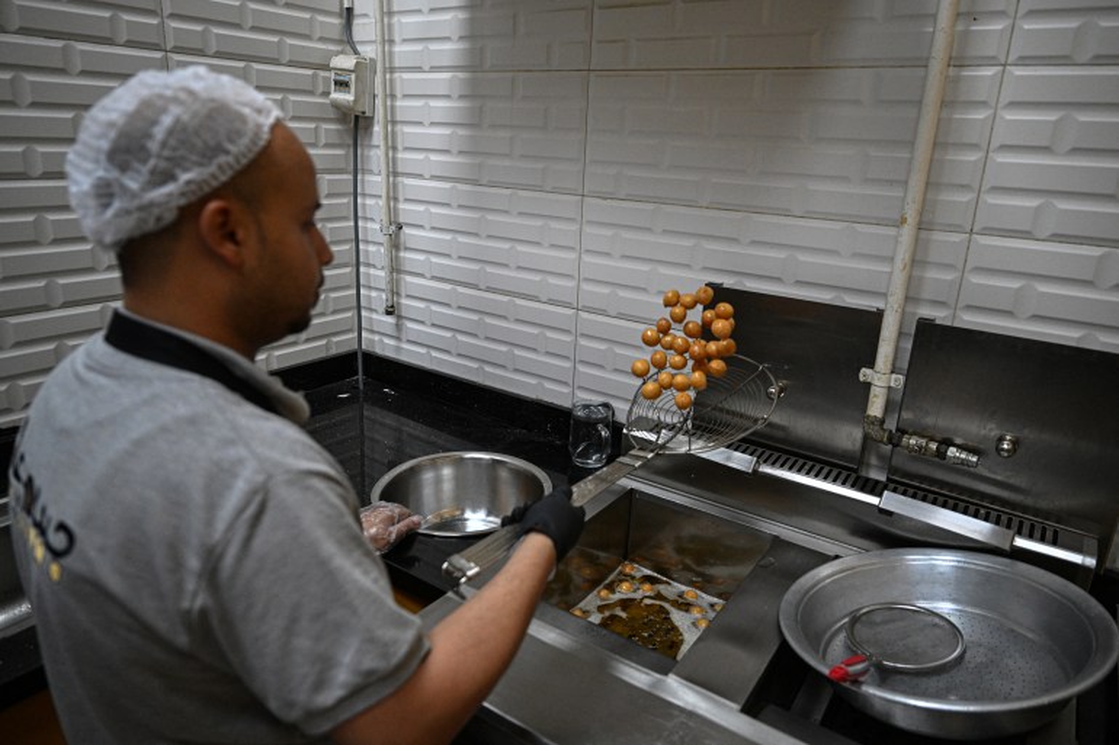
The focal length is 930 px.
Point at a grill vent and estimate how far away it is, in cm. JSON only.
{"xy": [911, 493], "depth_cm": 136.4}
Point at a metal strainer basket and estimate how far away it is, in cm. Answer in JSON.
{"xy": [653, 439], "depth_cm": 149.0}
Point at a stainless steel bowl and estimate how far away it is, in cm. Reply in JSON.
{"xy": [462, 490], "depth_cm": 172.2}
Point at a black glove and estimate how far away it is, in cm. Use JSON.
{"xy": [551, 519], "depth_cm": 97.8}
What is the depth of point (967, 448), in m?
1.316
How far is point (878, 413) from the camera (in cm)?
136.5
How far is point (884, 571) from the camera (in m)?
1.250
